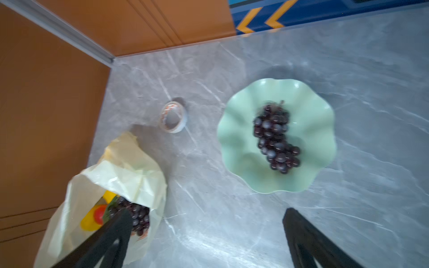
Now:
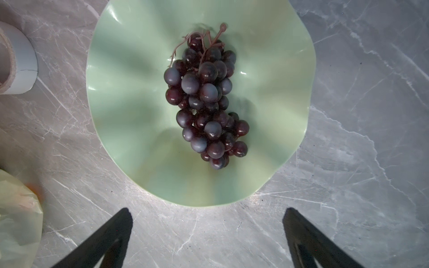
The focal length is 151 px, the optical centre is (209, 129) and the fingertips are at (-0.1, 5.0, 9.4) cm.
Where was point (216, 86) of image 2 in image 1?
[281, 125]
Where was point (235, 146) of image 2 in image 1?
[292, 160]
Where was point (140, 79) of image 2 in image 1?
[238, 125]
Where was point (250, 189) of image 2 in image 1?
[304, 185]
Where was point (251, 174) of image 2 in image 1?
[304, 177]
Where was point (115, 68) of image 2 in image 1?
[230, 119]
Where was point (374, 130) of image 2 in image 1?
[406, 161]
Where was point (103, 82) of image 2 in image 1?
[224, 124]
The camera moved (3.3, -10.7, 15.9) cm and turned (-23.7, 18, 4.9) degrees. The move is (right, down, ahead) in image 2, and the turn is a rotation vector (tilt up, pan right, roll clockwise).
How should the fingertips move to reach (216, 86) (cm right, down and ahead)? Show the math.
In image 1: (281, 125)
Lens distortion: small, but non-square pixels can throw off triangulation
Depth ~ 15.9 cm
Right of the camera ~ 0.8 cm
Down from the camera ~ -4.3 cm
From the fingertips = (right, down, depth) - fingertips = (0.8, -4.3, 15.9) - (-0.1, 5.0, 9.4) = (0.9, -9.3, 6.5) cm
If I closed now, would that point be between the fingertips? no
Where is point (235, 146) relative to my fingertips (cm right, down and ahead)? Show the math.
In image 1: (292, 160)
Lens distortion: small, but non-square pixels can throw off triangulation
Depth ~ 17.6 cm
Right of the camera ~ 3.0 cm
Down from the camera ~ 1.8 cm
From the fingertips = (right, down, depth) - fingertips = (3.0, 1.8, 17.6) - (-0.1, 5.0, 9.4) = (3.1, -3.2, 8.2) cm
If I closed now, would that point be between the fingertips? no
